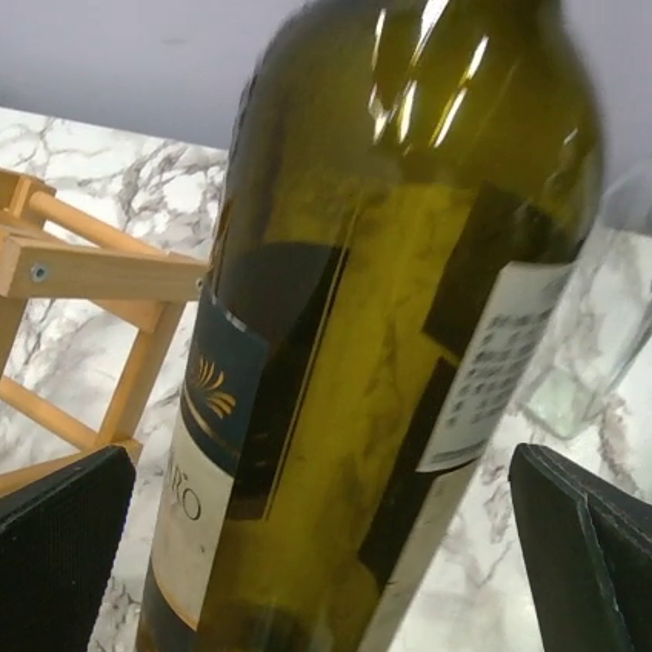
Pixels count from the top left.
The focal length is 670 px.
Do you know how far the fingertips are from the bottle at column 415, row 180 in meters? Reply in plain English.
Right now, the bottle at column 415, row 180 is 0.069 meters from the gripper tips.
